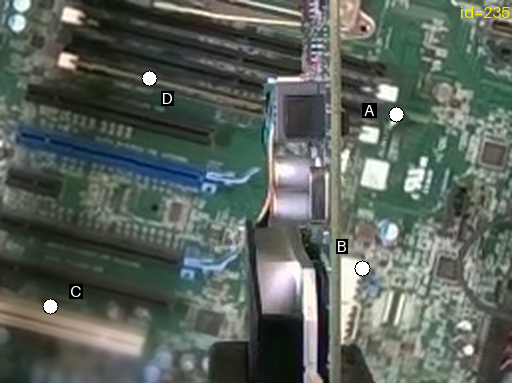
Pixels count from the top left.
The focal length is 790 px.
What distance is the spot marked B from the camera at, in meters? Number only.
0.377
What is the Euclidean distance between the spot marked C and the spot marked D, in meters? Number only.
0.117
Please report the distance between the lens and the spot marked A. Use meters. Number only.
0.369
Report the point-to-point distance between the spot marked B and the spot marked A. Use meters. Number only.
0.075
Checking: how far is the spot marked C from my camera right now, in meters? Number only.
0.371
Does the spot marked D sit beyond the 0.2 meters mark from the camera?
Yes
